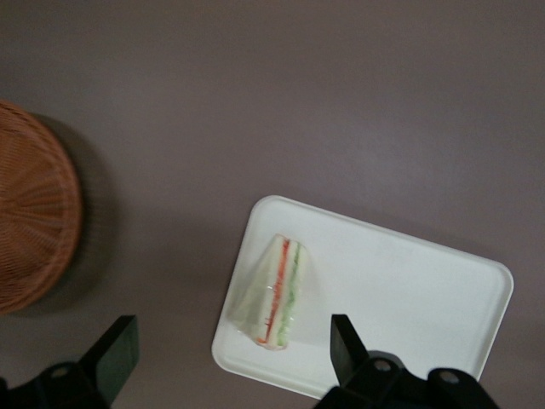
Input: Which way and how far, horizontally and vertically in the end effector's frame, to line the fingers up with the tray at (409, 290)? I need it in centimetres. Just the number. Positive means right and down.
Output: (20, 11)
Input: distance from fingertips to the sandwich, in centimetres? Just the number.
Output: 30
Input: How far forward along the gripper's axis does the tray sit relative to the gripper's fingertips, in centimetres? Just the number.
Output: 29
